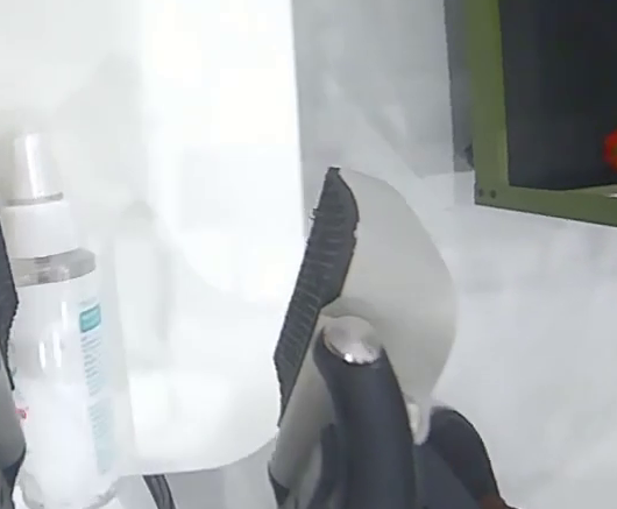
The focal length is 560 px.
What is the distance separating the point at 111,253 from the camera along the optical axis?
218 millimetres

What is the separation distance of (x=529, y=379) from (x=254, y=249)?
0.889 meters

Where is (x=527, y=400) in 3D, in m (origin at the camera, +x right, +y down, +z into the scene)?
(0.346, 0.238, 1.020)

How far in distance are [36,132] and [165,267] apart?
76 mm

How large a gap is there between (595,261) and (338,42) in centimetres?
54.9

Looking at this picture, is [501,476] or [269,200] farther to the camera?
[501,476]

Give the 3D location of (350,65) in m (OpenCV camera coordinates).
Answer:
(0.060, -0.278, 0.855)

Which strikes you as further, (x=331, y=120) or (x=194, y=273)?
(x=331, y=120)

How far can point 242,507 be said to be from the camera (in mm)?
909

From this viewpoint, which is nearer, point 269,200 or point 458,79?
point 269,200

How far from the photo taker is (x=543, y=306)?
3.289 ft

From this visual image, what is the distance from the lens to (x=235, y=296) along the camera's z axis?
23.3 cm

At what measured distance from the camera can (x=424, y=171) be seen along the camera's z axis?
912 millimetres

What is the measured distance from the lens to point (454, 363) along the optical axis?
97.7 centimetres

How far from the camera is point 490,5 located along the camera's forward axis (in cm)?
73.2

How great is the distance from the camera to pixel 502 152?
0.772 m

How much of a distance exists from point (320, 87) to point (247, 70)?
652 mm
